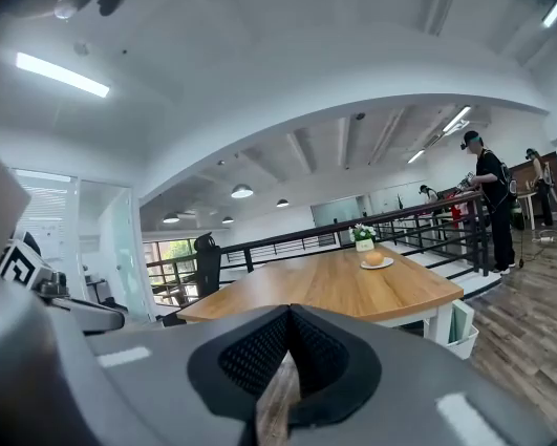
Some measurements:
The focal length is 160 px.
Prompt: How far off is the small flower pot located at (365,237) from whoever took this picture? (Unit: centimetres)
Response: 99.3 cm

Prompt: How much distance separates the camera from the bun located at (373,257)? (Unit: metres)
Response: 0.641 m

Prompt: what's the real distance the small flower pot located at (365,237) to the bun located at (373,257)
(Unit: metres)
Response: 0.392 m

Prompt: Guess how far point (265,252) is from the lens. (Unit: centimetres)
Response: 759.8 cm

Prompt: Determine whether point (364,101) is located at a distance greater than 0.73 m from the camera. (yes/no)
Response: Yes

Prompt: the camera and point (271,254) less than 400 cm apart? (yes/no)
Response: No

